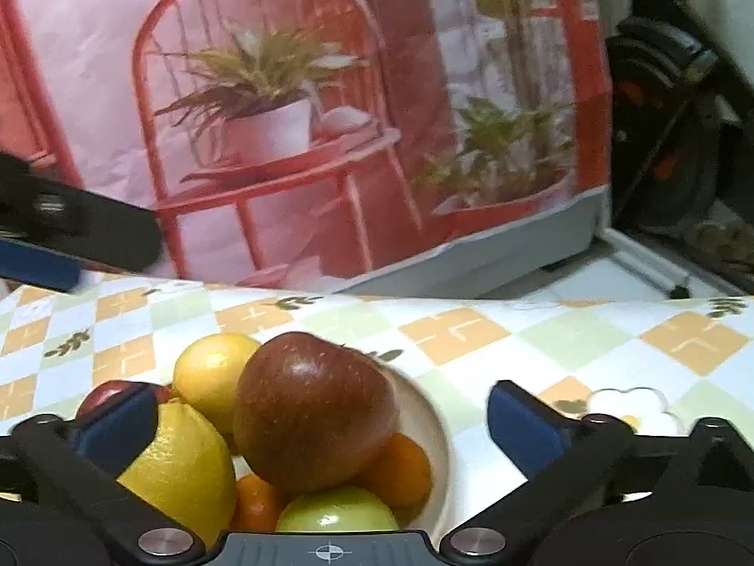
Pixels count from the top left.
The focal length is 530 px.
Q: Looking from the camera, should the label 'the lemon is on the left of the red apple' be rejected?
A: no
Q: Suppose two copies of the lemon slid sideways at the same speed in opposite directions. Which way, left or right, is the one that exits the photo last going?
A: right
